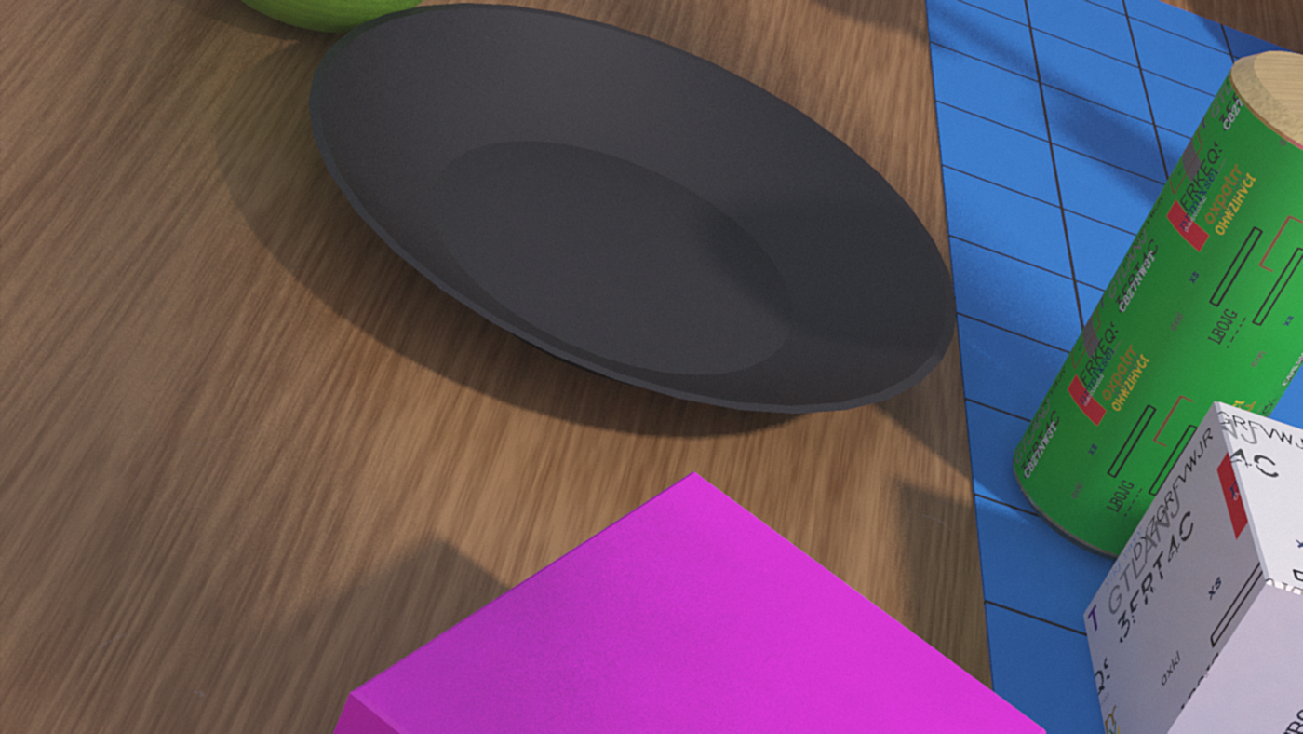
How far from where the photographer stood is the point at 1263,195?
0.612m

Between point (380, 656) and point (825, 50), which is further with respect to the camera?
point (825, 50)

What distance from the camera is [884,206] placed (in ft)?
2.436

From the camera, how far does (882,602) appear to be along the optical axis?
2.048 feet

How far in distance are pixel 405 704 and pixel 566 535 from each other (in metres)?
0.154

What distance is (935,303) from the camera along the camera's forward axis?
0.706 metres

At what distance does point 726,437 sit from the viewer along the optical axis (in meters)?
0.657

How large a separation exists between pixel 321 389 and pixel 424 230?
0.077 meters

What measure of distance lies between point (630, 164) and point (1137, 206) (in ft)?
0.672

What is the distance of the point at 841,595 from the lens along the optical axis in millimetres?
522

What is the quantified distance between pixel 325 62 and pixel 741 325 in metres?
0.134

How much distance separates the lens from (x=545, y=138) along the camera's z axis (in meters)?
0.739

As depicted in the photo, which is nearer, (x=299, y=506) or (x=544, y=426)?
(x=299, y=506)

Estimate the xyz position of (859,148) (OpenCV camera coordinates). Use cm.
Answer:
(6.7, -7.1, 81.9)

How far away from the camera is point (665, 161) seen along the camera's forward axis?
2.465 feet

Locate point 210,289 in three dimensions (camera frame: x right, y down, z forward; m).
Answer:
(-0.109, -0.019, 0.626)

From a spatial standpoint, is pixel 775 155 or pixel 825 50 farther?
pixel 825 50
